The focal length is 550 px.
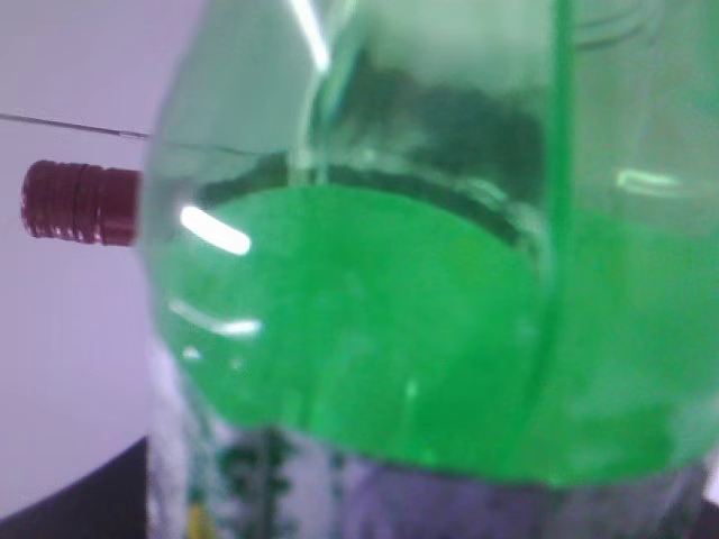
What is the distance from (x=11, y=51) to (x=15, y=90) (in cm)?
2.6

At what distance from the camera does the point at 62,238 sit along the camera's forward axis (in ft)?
0.67

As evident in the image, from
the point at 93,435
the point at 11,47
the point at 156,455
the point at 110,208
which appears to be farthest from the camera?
the point at 93,435

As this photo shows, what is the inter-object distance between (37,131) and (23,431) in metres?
0.25

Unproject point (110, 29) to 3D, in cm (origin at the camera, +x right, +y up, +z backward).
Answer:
(-17.4, 15.4, -38.2)

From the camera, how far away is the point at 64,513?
65 mm

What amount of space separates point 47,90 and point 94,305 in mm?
163

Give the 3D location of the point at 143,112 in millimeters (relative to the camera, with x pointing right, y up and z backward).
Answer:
(-159, 101, -400)

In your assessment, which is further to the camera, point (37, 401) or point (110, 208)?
point (37, 401)

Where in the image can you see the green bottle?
[427,282]

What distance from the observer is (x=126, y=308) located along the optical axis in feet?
1.45

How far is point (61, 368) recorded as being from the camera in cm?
44.8

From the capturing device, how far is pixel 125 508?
0.07 m

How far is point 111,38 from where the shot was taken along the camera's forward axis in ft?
1.26

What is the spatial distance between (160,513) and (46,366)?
44.7cm

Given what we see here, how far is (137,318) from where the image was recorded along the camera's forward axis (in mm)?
446

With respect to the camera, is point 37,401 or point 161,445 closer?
point 161,445

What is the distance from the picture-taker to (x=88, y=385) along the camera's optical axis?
457 mm
